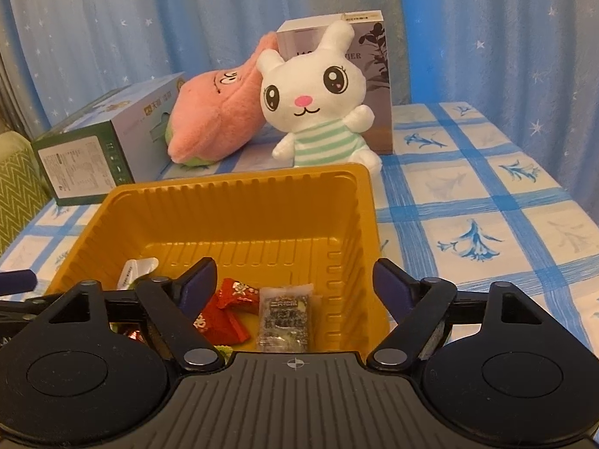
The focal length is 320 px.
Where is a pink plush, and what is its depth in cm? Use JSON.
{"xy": [217, 110], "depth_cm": 43.4}
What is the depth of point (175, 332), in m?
0.064
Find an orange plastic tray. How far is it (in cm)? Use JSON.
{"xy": [292, 225], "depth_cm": 30.5}
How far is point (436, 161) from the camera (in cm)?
39.4
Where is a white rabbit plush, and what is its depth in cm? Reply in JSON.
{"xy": [313, 94], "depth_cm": 32.5}
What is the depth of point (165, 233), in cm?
33.2
